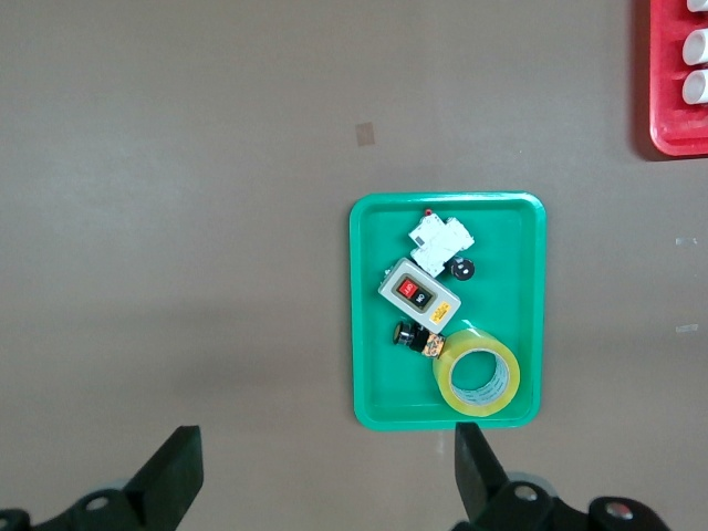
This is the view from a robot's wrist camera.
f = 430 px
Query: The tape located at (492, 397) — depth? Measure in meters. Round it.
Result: 0.59 meters.
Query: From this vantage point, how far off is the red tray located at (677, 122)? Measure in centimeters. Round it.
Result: 58 centimeters.
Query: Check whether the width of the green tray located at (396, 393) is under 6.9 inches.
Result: No.
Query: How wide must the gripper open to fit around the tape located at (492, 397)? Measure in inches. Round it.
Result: 4 inches.
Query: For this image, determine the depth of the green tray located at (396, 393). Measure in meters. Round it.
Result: 0.63 meters.
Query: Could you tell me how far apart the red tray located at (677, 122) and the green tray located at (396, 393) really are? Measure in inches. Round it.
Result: 21 inches.
